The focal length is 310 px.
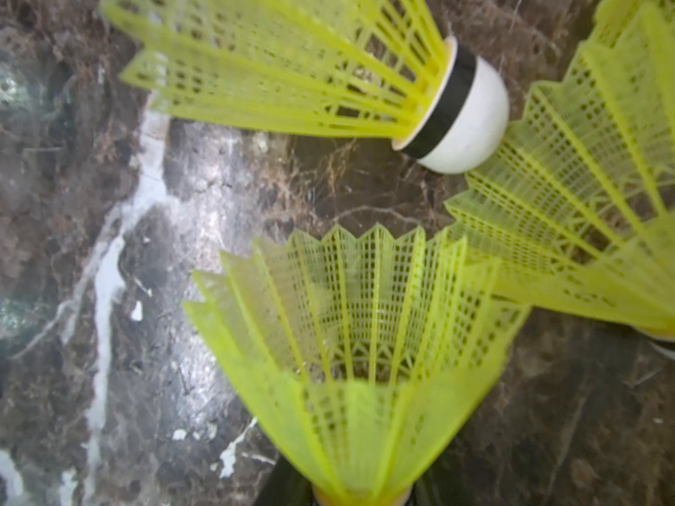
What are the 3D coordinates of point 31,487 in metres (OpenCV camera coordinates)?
(-0.098, 0.071, 0.108)

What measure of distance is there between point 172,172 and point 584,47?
13.0 centimetres

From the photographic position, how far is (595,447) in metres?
0.090

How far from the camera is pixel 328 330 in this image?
9.8cm

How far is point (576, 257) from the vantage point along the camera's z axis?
8.6 cm

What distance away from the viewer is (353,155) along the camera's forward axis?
9.7cm

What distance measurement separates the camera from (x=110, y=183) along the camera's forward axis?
10.5 centimetres

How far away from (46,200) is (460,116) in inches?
4.95

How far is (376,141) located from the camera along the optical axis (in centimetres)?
9.6

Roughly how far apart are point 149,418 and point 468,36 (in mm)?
149

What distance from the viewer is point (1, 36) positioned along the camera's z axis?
108mm

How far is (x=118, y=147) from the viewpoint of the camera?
0.342 ft

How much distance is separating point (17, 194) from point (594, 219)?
0.178m

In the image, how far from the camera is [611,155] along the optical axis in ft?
0.284

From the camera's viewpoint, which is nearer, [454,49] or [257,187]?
[454,49]

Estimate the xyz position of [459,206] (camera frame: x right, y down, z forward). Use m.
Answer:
(0.037, -0.013, 0.092)

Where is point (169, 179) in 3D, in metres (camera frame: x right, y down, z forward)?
(-0.052, -0.021, 0.103)

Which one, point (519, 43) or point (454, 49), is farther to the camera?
point (519, 43)

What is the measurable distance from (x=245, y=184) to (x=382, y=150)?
0.043 m

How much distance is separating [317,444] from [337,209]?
60 millimetres
